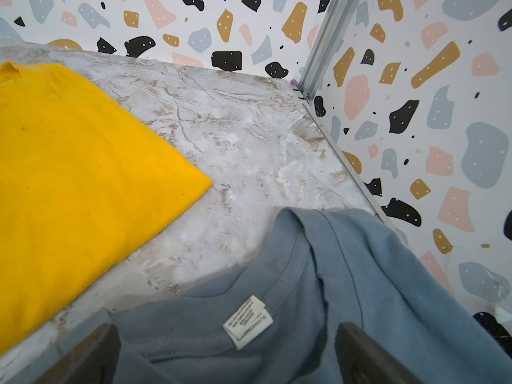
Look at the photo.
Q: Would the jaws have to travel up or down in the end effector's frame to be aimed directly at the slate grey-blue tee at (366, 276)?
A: down
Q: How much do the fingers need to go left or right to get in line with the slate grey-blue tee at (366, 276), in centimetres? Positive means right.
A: 10.3
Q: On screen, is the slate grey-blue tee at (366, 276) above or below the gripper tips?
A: above
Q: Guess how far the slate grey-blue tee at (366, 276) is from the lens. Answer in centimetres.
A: 17.3
